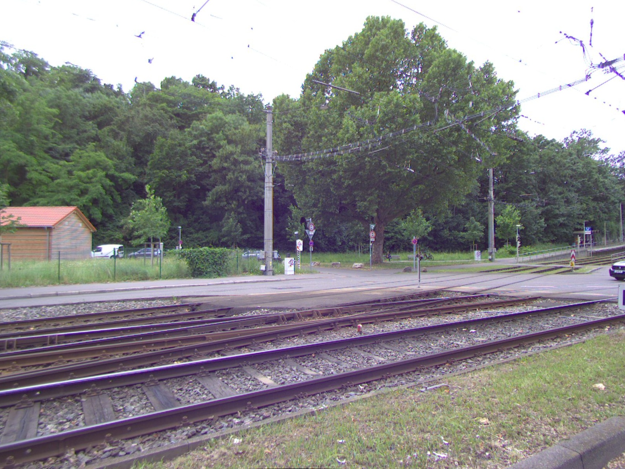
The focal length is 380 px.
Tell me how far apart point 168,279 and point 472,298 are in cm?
1462

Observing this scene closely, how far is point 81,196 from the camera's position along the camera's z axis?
46359 mm

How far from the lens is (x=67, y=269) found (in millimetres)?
19278

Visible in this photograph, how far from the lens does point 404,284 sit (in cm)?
1634

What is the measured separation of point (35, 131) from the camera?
50027 mm

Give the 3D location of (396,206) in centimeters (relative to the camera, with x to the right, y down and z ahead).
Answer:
(905, -296, 4221)

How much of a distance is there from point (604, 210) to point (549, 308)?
3426 inches

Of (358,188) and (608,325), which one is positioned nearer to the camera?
(608,325)

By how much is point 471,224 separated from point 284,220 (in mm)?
26094

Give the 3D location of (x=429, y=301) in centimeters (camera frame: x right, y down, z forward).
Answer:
(362, 200, 1205)

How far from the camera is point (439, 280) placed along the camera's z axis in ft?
62.1

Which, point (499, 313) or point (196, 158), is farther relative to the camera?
point (196, 158)

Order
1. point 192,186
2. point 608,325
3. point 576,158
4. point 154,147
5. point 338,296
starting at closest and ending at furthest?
point 608,325, point 338,296, point 154,147, point 192,186, point 576,158

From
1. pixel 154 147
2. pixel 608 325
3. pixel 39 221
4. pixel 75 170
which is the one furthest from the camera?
pixel 154 147

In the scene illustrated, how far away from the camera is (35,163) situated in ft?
158

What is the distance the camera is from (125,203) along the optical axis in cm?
5266

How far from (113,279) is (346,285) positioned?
12.4 metres

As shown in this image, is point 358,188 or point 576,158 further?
point 576,158

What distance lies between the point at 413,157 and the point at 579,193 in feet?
183

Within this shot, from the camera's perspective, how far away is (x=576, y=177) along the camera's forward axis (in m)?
69.3

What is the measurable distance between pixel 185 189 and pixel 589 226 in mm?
67378

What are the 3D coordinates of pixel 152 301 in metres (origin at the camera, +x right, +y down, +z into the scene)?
(-4.75, 1.90, 11.23)

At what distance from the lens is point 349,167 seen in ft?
107
